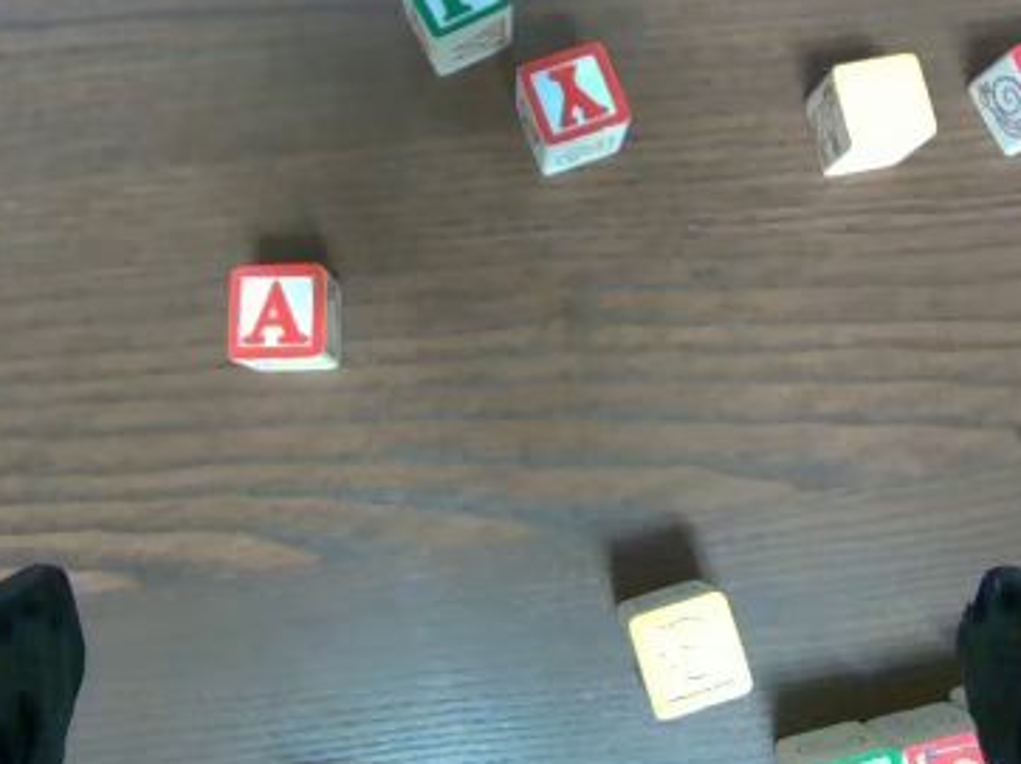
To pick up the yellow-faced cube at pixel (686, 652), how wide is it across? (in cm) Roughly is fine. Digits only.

3

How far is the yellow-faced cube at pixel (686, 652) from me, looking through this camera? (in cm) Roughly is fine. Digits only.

27

